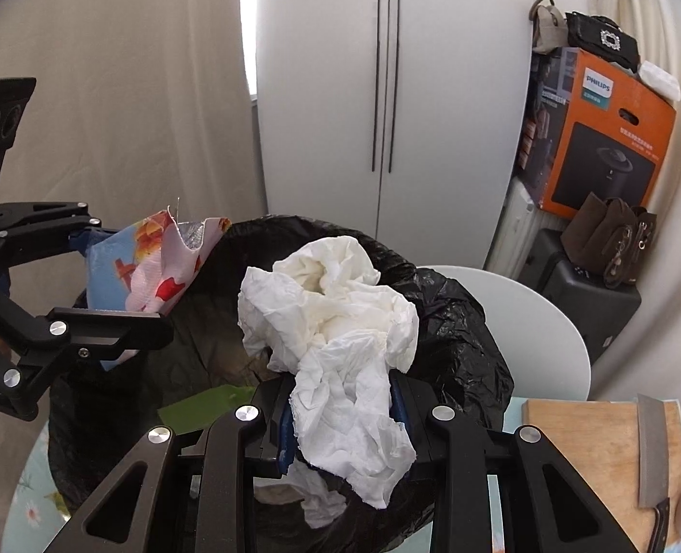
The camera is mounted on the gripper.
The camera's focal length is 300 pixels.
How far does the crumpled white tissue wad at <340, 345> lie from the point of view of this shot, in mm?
Its depth is about 93 mm.

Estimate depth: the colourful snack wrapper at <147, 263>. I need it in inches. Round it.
Looks like 5 in.

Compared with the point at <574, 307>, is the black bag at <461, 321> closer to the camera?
Yes.

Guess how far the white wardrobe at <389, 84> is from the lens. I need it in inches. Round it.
Around 34 in.

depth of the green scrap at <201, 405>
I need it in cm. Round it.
The camera is 24 cm from the green scrap at <201, 405>.

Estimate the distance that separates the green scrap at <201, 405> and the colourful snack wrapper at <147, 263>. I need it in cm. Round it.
It's about 18 cm.

